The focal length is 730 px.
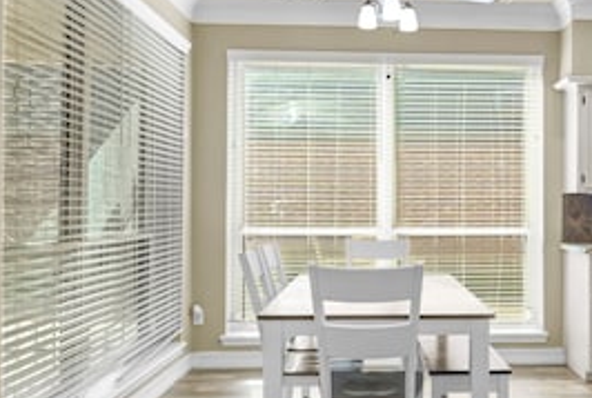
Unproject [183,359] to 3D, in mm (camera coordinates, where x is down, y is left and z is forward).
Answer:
(1125, 754, 5333)

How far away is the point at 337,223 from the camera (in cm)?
549

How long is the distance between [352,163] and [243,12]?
136 centimetres

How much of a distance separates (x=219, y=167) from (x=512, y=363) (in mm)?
2611

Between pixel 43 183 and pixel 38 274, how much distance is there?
14.9 inches

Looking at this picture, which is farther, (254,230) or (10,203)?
(254,230)

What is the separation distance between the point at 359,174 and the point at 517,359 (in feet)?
5.97

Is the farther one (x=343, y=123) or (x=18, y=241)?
(x=343, y=123)

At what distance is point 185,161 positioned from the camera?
17.6 feet

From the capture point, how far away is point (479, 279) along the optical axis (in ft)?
17.7

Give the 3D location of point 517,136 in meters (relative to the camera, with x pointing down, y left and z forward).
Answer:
(-0.48, -1.69, 5.34)

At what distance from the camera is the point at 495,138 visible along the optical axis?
211 inches

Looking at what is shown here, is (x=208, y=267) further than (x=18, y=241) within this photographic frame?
Yes

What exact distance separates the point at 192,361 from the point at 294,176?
1.53 meters

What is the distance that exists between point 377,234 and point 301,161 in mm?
788

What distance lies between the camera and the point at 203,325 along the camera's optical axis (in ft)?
18.1

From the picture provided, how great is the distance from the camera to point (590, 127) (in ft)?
16.0

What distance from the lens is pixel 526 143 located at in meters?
5.32

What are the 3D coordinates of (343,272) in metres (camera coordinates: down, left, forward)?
(0.27, -0.19, 2.71)

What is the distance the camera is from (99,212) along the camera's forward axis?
384 cm

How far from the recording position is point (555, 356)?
205 inches
